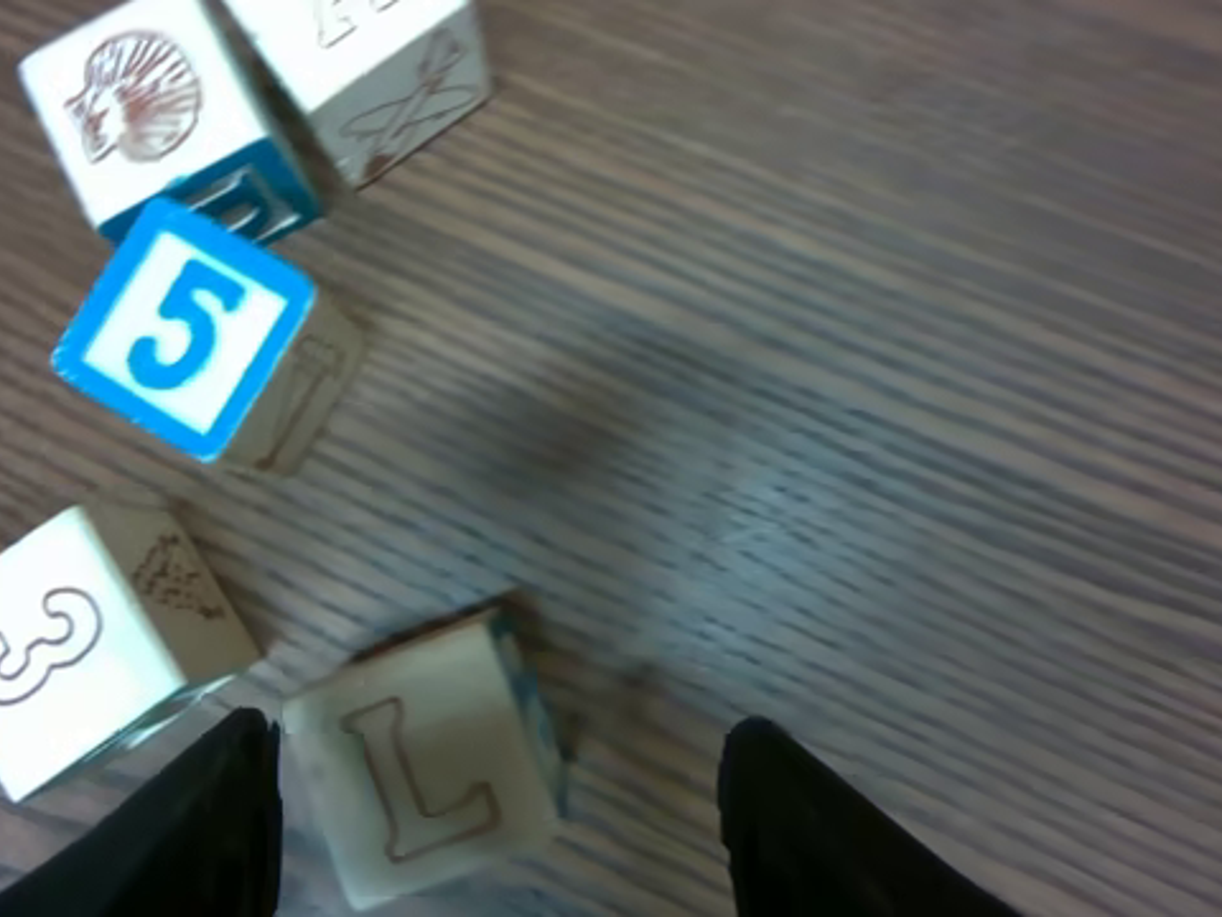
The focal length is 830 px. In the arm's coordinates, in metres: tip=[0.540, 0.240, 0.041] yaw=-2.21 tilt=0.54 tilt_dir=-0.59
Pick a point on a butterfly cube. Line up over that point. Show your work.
Butterfly cube: at (378, 62)
Going straight down, the gripper lands at: (521, 732)
Gap right in the image ≈ -0.022 m
Gap up in the image ≈ 0.096 m
Image right, in the arm's axes = (cos(yaw), sin(yaw)) = (cos(-2.21), sin(-2.21)) = (-0.597, -0.803)
Image up, in the arm's axes = (-sin(yaw), cos(yaw)) = (0.803, -0.597)
Move = gap right × image right + gap up × image up = -0.022 × (-0.597, -0.803) + 0.096 × (0.803, -0.597) = (0.090, -0.040) m
New position = tip + move = (0.540, 0.240) + (0.090, -0.040) = (0.630, 0.200) m
Distance to move = √(0.090² + (-0.040)²) = 0.098 m
Lined up already (within 0.02 m)? 0.098 ≥ 0.02, so no
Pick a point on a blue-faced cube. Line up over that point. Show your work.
Blue-faced cube: at (161, 128)
Going straight down, the gripper lands at: (521, 732)
Gap right in the image ≈ -0.054 m
Gap up in the image ≈ 0.086 m
Image right, in the arm's axes = (cos(yaw), sin(yaw)) = (cos(-2.21), sin(-2.21)) = (-0.597, -0.803)
Image up, in the arm's axes = (-sin(yaw), cos(yaw)) = (0.803, -0.597)
Move = gap right × image right + gap up × image up = -0.054 × (-0.597, -0.803) + 0.086 × (0.803, -0.597) = (0.101, -0.008) m
New position = tip + move = (0.540, 0.240) + (0.101, -0.008) = (0.641, 0.232) m
Distance to move = √(0.101² + (-0.008)²) = 0.101 m
Lined up already (within 0.02 m)? 0.101 ≥ 0.02, so no
